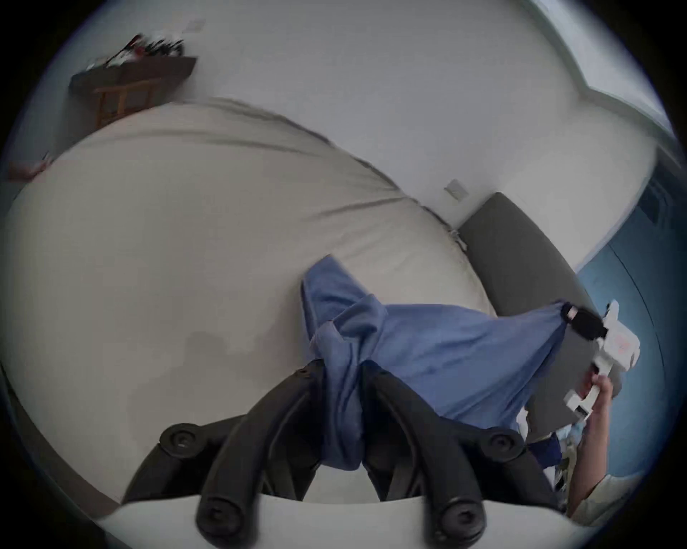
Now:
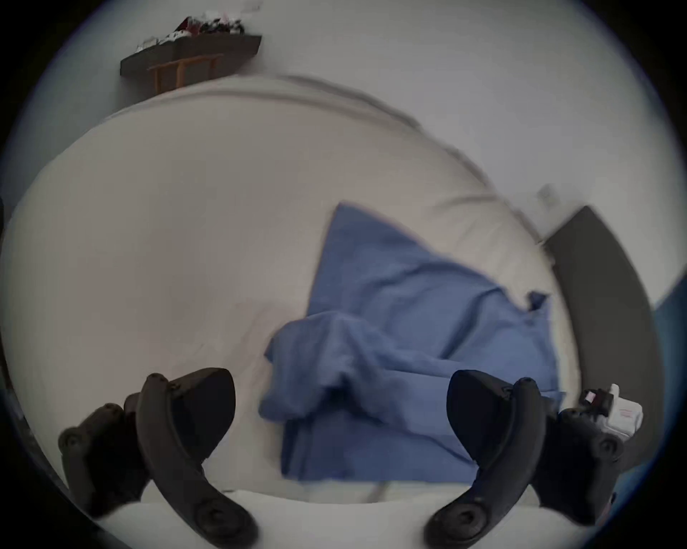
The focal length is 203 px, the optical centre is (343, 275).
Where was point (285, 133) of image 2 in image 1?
[207, 174]
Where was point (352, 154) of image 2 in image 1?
[256, 185]
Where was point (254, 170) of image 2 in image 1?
[187, 210]
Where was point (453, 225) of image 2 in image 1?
[333, 230]
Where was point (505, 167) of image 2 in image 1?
[415, 170]
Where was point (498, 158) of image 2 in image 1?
[408, 162]
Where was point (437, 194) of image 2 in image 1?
[324, 207]
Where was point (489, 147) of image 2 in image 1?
[399, 153]
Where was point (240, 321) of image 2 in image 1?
[187, 298]
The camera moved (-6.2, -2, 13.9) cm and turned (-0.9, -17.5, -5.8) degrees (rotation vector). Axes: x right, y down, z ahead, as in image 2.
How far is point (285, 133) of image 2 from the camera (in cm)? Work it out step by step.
Same point in image 1: (207, 174)
Lens distortion: too large to triangulate
Depth: about 25.9 cm
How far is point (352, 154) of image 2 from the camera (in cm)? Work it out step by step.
Same point in image 1: (256, 185)
Lens distortion: too large to triangulate
Depth: about 29.7 cm
